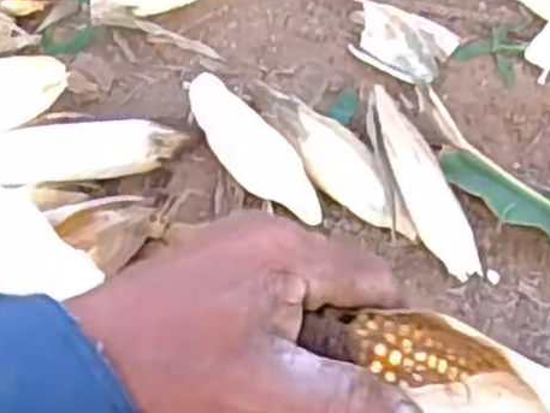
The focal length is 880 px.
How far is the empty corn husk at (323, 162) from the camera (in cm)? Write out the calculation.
Edges: (255, 87), (390, 213)
Real size ~ 19.6 cm
Size in the image = sqrt((390 - 255)**2 + (213 - 87)**2) = 185 px
Depth = focal length * real size / size in the image = 880 * 19.6 / 185 = 93.2 cm
